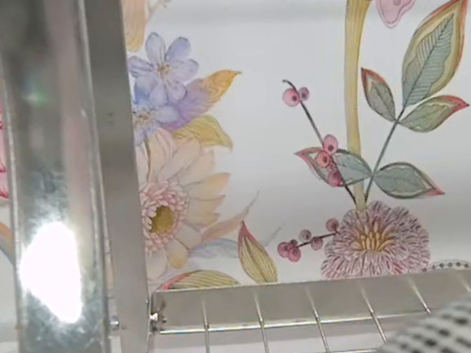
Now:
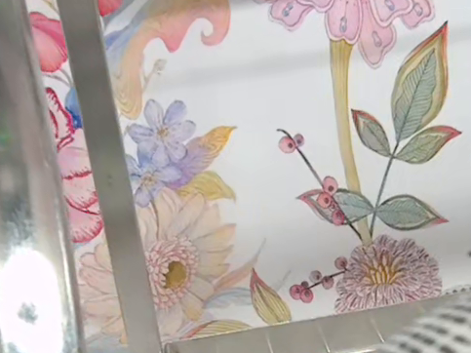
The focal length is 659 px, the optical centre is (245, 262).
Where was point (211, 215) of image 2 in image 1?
[205, 161]
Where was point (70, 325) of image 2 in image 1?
[95, 290]
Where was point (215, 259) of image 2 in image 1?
[204, 208]
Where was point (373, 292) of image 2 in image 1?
[361, 257]
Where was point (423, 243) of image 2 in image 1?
[417, 213]
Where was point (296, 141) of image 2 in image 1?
[301, 95]
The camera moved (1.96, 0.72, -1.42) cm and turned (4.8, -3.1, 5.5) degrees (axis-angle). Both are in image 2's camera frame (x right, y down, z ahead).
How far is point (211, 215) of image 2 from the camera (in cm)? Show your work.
Match in image 1: (205, 161)
Lens distortion: small, but non-square pixels can throw off triangulation
Depth by eye ≈ 53.1 cm
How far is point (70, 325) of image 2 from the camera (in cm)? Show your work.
Match in image 1: (95, 290)
Lens distortion: small
Corrected for the turn = (95, 290) rotated by (-4.8, 3.1, -5.5) degrees = (137, 358)
Shift in x = 137 − 70 = 67 px
Pixels from centre = 137 − 245 = -108 px
Depth = (focal length × move right − pixels from centre × move ahead) ÷ shift = (659 × 1.96 − (-108) × (-1.42)) ÷ 67 = (1291.64 − 153.36) ÷ 67 = 1138.28 ÷ 67 = 17.0 cm
